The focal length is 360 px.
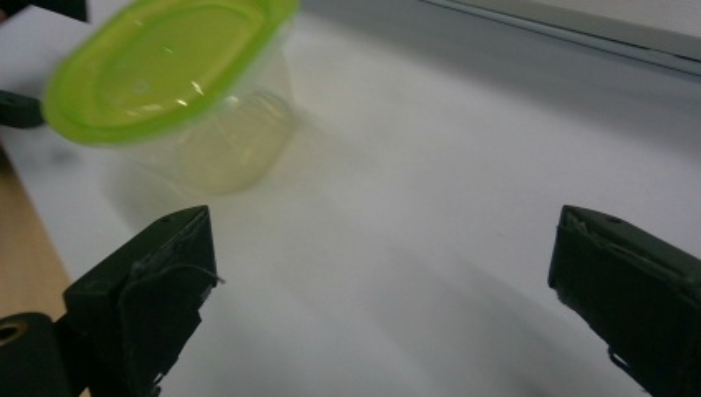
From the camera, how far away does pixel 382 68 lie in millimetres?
200

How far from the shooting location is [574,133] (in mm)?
150

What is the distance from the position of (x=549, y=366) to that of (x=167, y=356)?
0.352 ft

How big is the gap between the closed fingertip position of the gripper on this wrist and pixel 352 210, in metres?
0.046

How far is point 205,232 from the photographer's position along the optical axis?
0.083m

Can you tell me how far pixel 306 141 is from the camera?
0.186m

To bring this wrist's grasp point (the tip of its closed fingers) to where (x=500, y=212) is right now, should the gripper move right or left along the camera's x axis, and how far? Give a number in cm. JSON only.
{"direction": "right", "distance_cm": 5.0}

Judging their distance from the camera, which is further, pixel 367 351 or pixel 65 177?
pixel 65 177

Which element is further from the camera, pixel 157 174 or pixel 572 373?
pixel 157 174

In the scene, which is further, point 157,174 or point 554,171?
point 157,174

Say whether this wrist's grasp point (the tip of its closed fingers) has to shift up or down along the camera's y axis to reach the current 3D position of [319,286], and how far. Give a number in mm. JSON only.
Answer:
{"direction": "down", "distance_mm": 29}

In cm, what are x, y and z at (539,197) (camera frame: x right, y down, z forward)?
(7.4, 0.0, 14.0)

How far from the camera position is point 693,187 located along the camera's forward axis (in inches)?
5.02

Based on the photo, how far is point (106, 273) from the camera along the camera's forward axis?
61 millimetres

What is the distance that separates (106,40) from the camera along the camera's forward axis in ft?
0.551

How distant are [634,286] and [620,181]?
8.6cm

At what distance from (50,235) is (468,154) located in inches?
8.82

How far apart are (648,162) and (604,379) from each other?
3.28 inches

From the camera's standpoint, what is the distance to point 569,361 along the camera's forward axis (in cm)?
11.0

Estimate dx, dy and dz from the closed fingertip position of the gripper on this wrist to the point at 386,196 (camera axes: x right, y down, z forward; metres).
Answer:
(0.007, -0.007, 0.045)

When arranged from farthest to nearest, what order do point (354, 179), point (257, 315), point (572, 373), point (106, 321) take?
point (354, 179)
point (257, 315)
point (572, 373)
point (106, 321)

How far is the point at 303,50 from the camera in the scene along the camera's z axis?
0.745 ft

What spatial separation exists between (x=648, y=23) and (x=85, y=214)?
0.950 feet

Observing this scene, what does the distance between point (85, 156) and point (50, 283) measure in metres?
0.086

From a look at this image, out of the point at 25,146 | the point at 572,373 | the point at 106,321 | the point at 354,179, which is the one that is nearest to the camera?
the point at 106,321

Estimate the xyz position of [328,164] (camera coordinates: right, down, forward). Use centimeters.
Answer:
(-1.0, -1.6, 17.4)

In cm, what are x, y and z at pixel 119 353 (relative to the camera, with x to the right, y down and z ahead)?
(-3.8, 2.6, 5.9)
